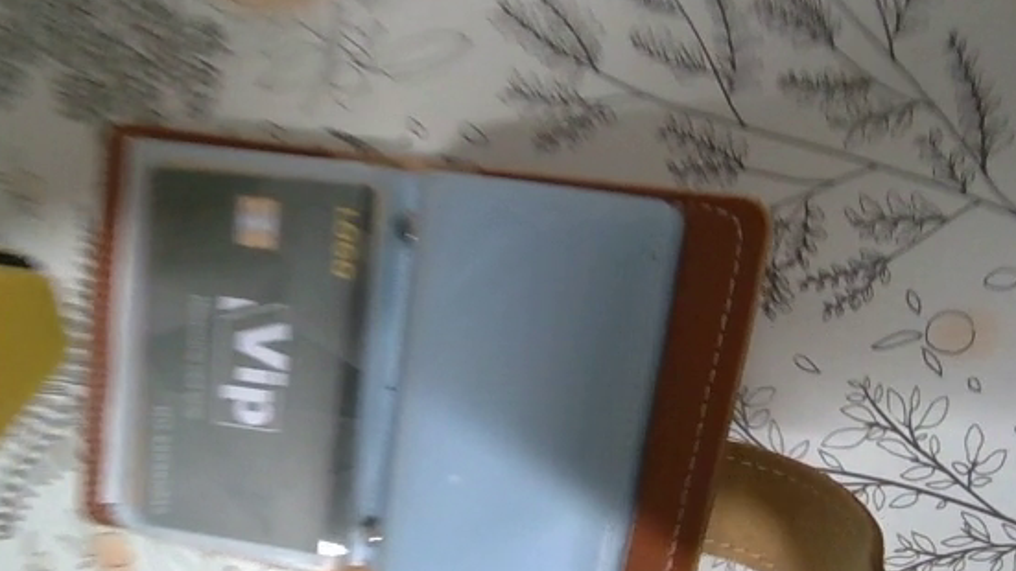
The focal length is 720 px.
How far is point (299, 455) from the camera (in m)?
0.167
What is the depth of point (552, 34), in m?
0.153
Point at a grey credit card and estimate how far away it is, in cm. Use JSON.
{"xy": [255, 275], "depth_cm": 16.4}
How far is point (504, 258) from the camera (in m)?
0.131
